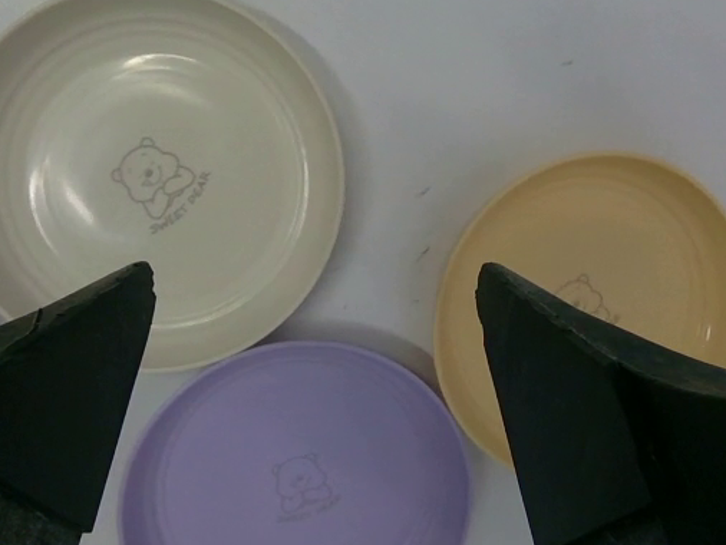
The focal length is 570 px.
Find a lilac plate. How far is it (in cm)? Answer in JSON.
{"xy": [300, 445], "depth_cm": 33.1}
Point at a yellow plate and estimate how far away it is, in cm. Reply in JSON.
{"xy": [616, 233], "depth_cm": 34.0}
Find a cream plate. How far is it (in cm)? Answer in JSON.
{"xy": [138, 125], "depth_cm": 29.9}
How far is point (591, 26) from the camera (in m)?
0.328
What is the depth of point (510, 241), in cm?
33.2
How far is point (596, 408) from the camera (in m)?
0.081
